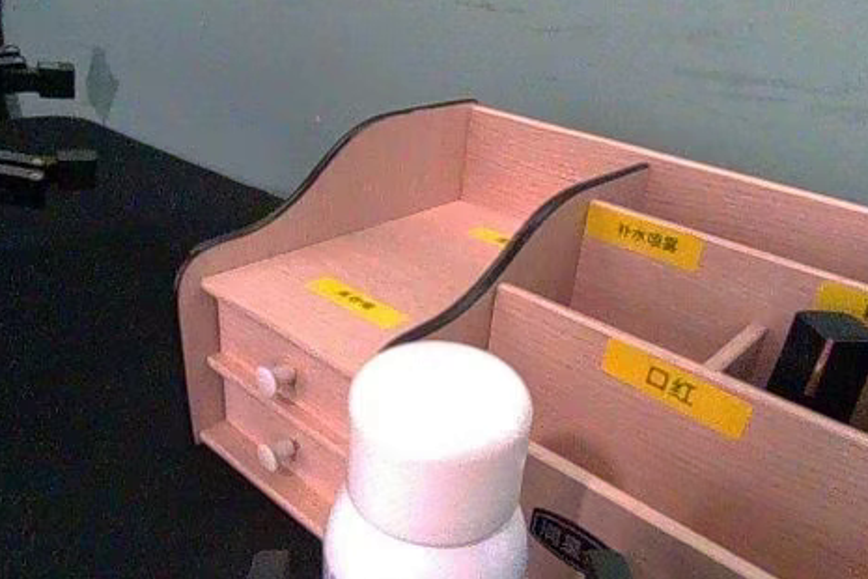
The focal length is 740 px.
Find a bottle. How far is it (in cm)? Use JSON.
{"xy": [422, 546], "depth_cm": 13.9}
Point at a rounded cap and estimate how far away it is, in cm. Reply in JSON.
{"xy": [439, 409], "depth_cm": 13.5}
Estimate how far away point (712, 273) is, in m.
0.28
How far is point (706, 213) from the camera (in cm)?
32.4
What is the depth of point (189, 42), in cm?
66.2
